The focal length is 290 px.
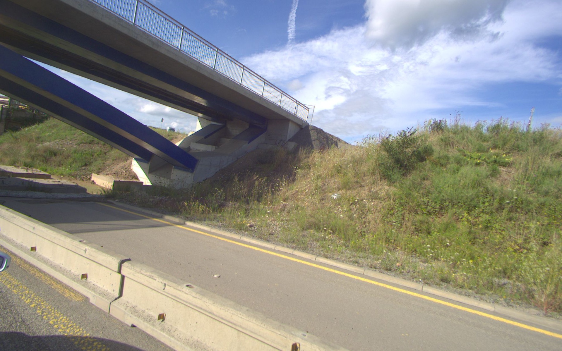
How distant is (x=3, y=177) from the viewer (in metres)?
15.0

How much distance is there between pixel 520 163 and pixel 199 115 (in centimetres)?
2809

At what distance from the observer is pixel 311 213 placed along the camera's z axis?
987cm

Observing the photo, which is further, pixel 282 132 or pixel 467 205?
pixel 282 132

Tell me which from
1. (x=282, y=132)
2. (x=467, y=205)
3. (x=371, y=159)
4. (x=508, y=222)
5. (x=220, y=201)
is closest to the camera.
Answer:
(x=508, y=222)

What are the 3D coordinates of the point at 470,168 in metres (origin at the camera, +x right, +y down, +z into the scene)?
(6.38, -0.48, 9.80)

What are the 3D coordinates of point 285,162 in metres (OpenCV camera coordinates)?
(0.21, -1.40, 20.57)

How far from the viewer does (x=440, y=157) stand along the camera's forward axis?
11.0m

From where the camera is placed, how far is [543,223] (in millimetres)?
7528

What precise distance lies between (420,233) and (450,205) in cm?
155

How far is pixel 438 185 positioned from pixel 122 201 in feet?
35.3

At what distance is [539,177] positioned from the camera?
900cm

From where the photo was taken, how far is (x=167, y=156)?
1865 cm

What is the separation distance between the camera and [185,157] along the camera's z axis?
63.4ft

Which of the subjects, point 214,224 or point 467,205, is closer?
point 214,224

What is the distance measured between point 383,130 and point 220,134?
18211 mm

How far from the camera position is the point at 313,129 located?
87.0 ft

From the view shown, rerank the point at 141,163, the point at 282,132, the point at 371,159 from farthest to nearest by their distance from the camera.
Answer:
the point at 282,132, the point at 141,163, the point at 371,159

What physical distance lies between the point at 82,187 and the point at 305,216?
16743mm

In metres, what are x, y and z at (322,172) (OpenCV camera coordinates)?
(1.90, -0.49, 13.67)

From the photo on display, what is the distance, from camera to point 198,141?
86.9 ft

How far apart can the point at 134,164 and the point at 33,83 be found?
1194 centimetres

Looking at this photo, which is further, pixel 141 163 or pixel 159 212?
pixel 141 163
